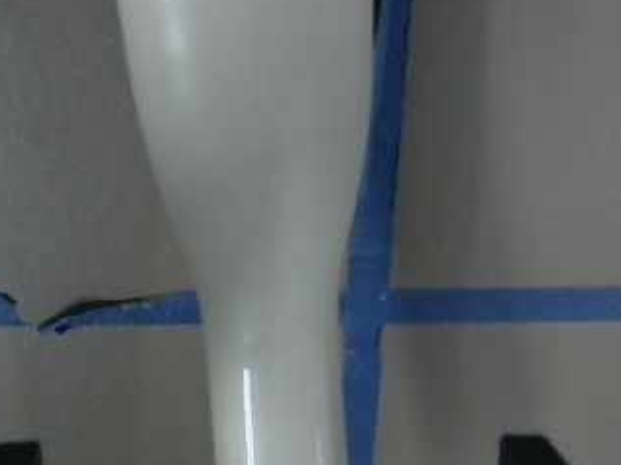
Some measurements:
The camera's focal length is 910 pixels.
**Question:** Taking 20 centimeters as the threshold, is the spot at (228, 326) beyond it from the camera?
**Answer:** No

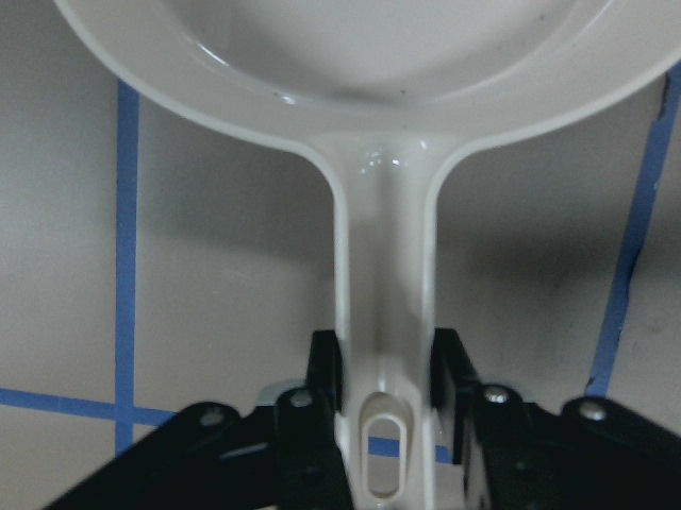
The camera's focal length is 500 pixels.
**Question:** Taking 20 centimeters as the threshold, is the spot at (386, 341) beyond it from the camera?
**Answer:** No

